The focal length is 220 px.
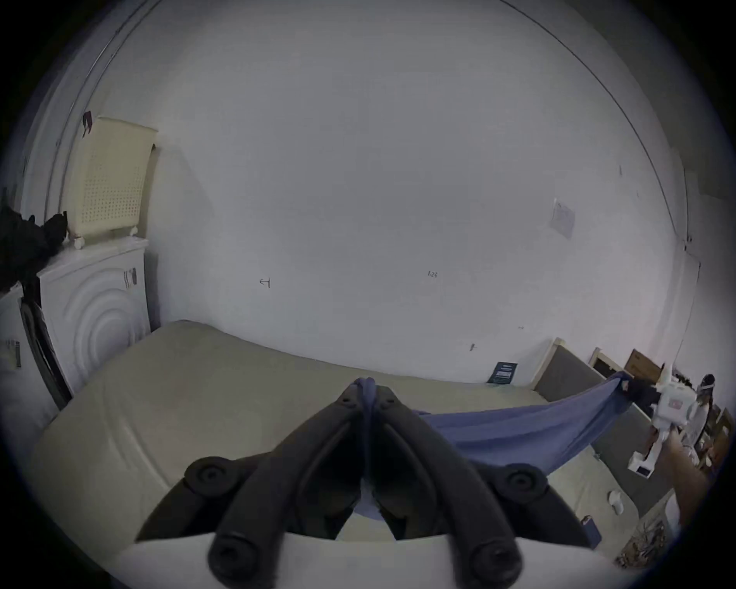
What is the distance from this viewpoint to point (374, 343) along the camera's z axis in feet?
3.019

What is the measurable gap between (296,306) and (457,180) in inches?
31.91

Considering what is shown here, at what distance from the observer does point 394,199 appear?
0.757 meters

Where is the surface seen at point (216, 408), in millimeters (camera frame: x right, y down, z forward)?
(-430, 322, 472)

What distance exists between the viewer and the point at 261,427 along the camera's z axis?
0.483 m

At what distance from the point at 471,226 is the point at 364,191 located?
44.9cm

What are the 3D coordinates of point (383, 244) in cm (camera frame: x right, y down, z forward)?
(5.6, -18.6, 80.4)

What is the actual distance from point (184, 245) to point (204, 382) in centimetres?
60.0

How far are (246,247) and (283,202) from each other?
230 millimetres

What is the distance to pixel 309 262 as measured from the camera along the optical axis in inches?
31.52

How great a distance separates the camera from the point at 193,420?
39.8 centimetres

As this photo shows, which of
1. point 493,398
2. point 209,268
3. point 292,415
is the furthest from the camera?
point 493,398

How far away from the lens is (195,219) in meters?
0.702

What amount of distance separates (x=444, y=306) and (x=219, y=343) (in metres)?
0.951

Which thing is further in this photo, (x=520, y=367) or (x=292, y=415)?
(x=520, y=367)

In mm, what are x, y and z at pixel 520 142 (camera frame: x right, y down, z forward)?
(704, -706, 695)

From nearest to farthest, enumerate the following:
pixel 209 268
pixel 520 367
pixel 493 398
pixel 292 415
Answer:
1. pixel 292 415
2. pixel 209 268
3. pixel 493 398
4. pixel 520 367

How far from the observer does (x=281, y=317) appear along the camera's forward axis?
2.799 feet

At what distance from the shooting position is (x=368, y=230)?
0.785 meters

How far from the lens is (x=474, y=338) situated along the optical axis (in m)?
0.964

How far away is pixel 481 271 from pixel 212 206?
1156 millimetres

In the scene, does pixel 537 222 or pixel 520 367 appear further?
pixel 520 367

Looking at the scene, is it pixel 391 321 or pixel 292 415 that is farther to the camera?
pixel 391 321
